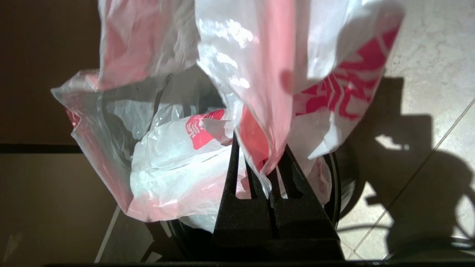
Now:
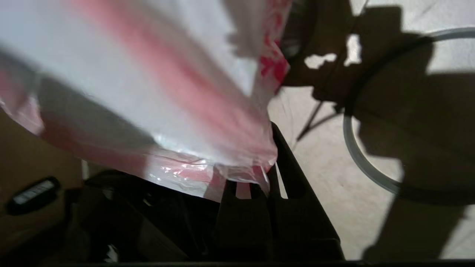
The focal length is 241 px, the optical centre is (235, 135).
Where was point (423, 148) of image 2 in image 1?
out of view
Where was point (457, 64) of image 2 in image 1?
out of view
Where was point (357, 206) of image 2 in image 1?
out of view
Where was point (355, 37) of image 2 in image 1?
[391, 217]
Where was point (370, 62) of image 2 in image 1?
[404, 244]
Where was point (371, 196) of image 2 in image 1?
out of view
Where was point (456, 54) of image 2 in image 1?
out of view
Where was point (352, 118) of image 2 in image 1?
out of view
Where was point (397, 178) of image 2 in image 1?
out of view
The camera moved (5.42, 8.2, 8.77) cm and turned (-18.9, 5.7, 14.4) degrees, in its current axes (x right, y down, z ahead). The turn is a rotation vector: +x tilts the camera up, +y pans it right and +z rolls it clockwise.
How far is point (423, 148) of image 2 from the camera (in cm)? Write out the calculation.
In image 1: out of view, so can't triangulate
Depth by eye ≈ 35.8 cm
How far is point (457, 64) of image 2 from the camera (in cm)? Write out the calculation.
In image 1: out of view, so can't triangulate
Depth by eye ≈ 30.9 cm
